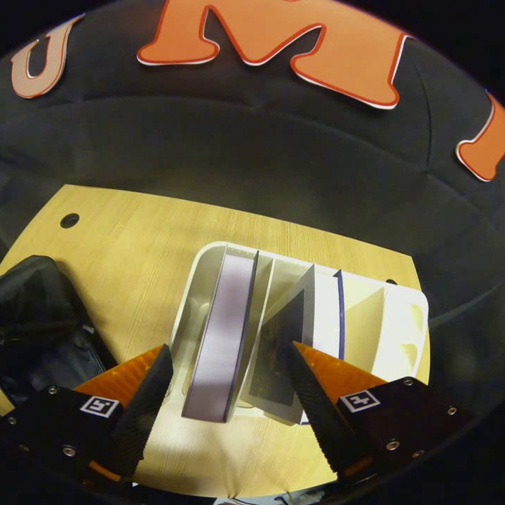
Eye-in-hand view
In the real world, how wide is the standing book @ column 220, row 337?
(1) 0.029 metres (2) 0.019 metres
(1) 0.029 metres
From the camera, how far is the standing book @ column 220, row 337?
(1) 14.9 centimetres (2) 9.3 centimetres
(1) 14.9 centimetres
